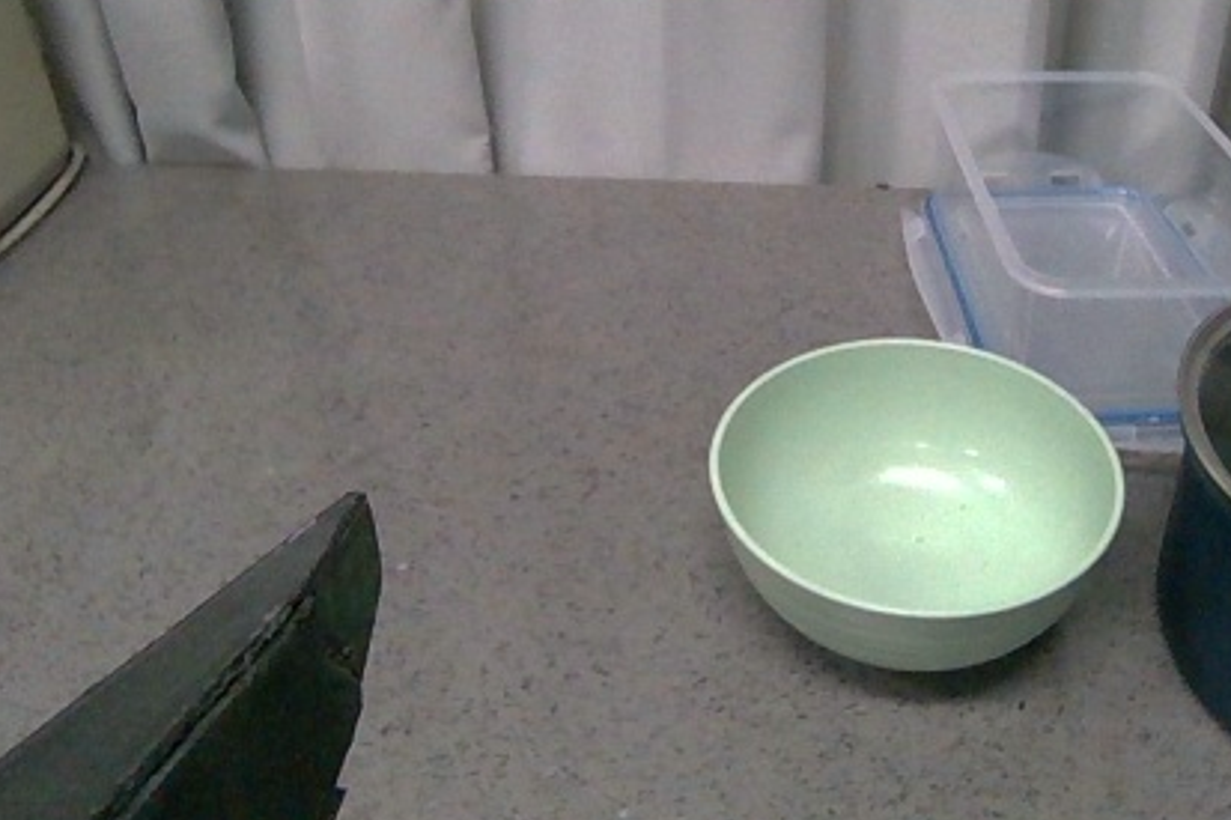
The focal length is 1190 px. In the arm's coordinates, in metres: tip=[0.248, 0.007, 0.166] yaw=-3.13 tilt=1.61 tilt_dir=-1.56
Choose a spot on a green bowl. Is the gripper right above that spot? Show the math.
Green bowl: pixel (916, 496)
Where the gripper would land: below the image
Gap right in the image: about 0.050 m
Gap up in the image: about 0.278 m
Image right, in the arm's axes = (cos(yaw), sin(yaw)) = (cos(-3.13), sin(-3.13)) = (-1.000, -0.012)
Image up, in the arm's axes = (-sin(yaw), cos(yaw)) = (0.012, -1.000)
Move = gap right * image right + gap up * image up = 0.050 * (-1.000, -0.012) + 0.278 * (0.012, -1.000) = (-0.047, -0.279) m
Target = tip + move = (0.248, 0.007) + (-0.047, -0.279) = (0.201, -0.272) m
Length of the move = sqrt((-0.047)^2 + (-0.279)^2) = 0.283 m
Lined up (within 0.02 m)? 0.283 >= 0.02, so no
